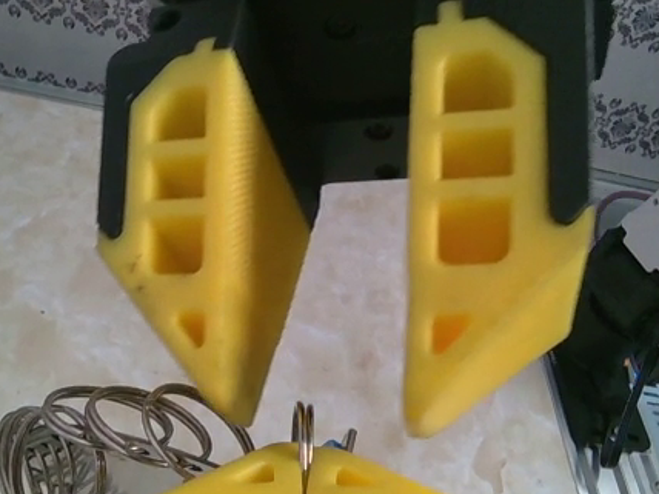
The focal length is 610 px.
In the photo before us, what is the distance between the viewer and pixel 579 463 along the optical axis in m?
0.51

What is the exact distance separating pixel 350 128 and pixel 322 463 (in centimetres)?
8.9

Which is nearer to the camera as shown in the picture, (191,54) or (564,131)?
(564,131)

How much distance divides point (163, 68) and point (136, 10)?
635mm

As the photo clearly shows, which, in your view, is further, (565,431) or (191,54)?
(565,431)

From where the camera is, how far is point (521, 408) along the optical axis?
0.53m

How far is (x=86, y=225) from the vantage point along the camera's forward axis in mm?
543

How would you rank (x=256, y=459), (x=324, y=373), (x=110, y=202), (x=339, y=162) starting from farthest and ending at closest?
(x=324, y=373) > (x=339, y=162) > (x=110, y=202) > (x=256, y=459)

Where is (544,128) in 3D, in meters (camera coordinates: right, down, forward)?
(0.031, -0.017, 0.090)

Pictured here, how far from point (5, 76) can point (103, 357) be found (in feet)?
1.48

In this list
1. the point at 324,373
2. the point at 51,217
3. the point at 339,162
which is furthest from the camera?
the point at 51,217

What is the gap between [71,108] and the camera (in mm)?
648

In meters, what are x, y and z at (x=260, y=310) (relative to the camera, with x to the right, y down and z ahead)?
(-0.013, 0.012, 0.115)

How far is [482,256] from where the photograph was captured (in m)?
0.10

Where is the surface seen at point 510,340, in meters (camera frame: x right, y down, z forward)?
(0.026, 0.014, 0.089)

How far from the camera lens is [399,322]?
1.847 ft

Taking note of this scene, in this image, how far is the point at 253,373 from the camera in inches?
4.25

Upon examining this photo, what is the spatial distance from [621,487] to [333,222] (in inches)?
13.79

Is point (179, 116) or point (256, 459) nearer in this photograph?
point (256, 459)

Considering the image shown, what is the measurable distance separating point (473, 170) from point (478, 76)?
0.01 meters

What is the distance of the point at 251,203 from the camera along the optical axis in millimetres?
113

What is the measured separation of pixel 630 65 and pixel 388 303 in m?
0.43

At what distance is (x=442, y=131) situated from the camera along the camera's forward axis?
0.304 ft
